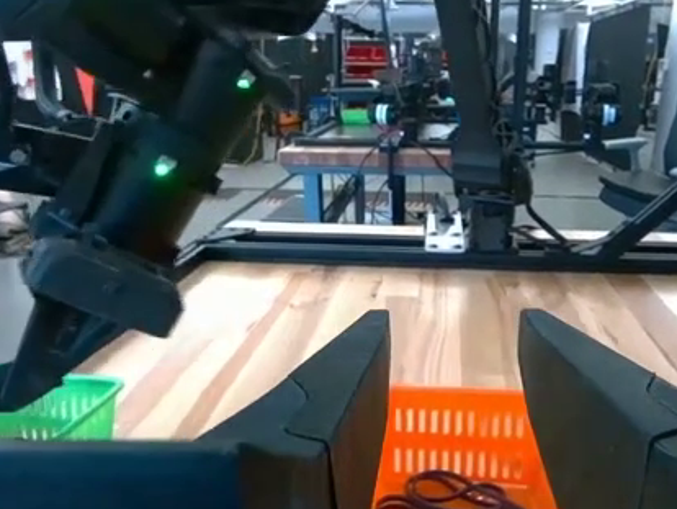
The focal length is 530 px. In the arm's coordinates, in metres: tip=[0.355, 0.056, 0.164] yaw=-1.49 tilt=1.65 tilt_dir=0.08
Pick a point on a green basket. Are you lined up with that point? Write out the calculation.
Green basket: pixel (79, 421)
Going straight down, the gripper lands: below the picture
Gap right in the picture ≈ -0.191 m
Gap up in the picture ≈ 0.145 m
Picture right, in the arm's axes = (cos(yaw), sin(yaw)) = (cos(-1.49), sin(-1.49)) = (0.081, -0.997)
Picture up, in the arm's axes = (-sin(yaw), cos(yaw)) = (0.997, 0.081)
Move = gap right × picture right + gap up × picture up = -0.191 × (0.081, -0.997) + 0.145 × (0.997, 0.081) = (0.129, 0.202) m
Goal = tip + move = (0.355, 0.056) + (0.129, 0.202) = (0.484, 0.258) m
Length of the move = √(0.129² + 0.202²) = 0.240 m
Lined up (within 0.02 m)? 0.240 ≥ 0.02, so no
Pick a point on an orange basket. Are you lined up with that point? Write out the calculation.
Orange basket: pixel (458, 427)
Going straight down, the gripper lands: below the picture
Gap right in the picture ≈ 0.014 m
Gap up in the picture ≈ 0.166 m
Picture right, in the arm's axes = (cos(yaw), sin(yaw)) = (cos(-1.49), sin(-1.49)) = (0.081, -0.997)
Picture up, in the arm's axes = (-sin(yaw), cos(yaw)) = (0.997, 0.081)
Move = gap right × picture right + gap up × picture up = 0.014 × (0.081, -0.997) + 0.166 × (0.997, 0.081) = (0.167, -0.001) m
Goal = tip + move = (0.355, 0.056) + (0.167, -0.001) = (0.522, 0.055) m
Length of the move = √(0.167² + (-0.001)²) = 0.167 m
Lined up (within 0.02 m)? 0.167 ≥ 0.02, so no
